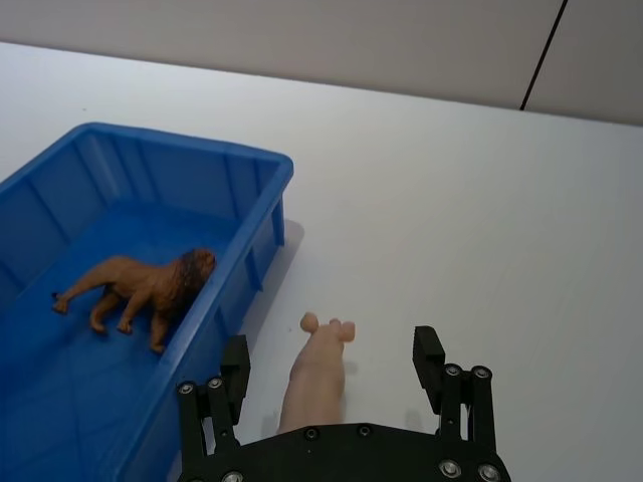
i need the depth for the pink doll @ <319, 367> Approximately 19.9 cm.
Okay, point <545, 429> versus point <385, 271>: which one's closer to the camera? Going with point <545, 429>.
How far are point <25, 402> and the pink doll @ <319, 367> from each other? Close to 17.9 cm.
